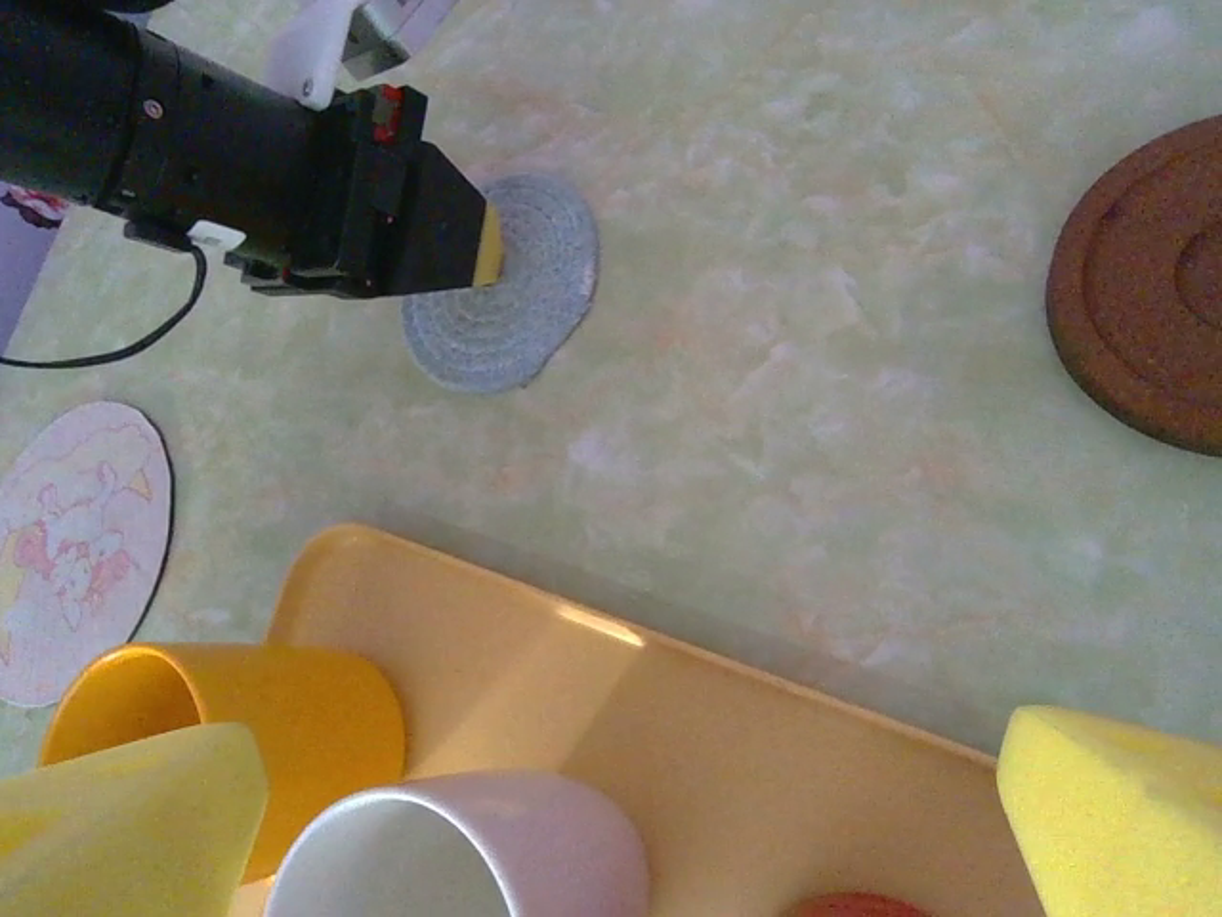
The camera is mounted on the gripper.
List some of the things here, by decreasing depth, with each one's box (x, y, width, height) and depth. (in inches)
pink round coaster: [0, 403, 172, 304]; 17.0 in
gray woven coaster: [403, 174, 197, 220]; 13.1 in
orange cup: [40, 644, 365, 239]; 10.2 in
orange tray: [267, 525, 776, 392]; 9.6 in
brown round coaster: [1046, 117, 176, 340]; 9.0 in
white cup: [265, 772, 384, 145]; 6.6 in

